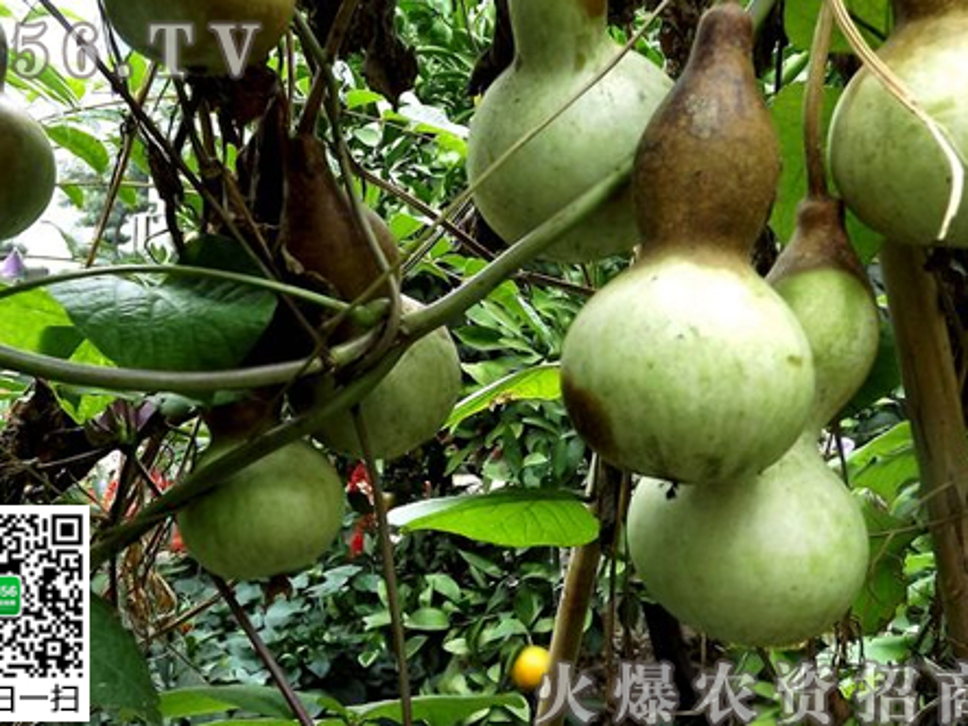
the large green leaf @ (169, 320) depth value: 112.1 centimetres
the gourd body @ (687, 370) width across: 12.1 centimetres
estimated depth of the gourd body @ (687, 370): 95.6 centimetres
